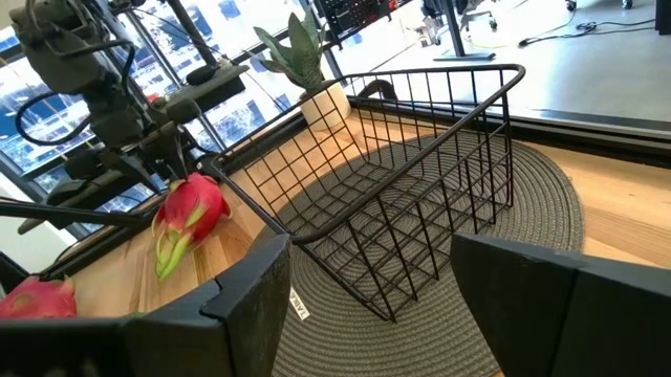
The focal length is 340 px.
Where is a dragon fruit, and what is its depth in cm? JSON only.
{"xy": [192, 209], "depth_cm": 49.7}
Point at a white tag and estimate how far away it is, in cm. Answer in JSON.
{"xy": [297, 304], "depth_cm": 33.9}
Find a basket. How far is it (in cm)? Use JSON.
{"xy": [352, 165], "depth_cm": 53.5}
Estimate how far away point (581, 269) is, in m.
0.06
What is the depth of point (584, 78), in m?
2.26
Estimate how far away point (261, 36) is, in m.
0.69
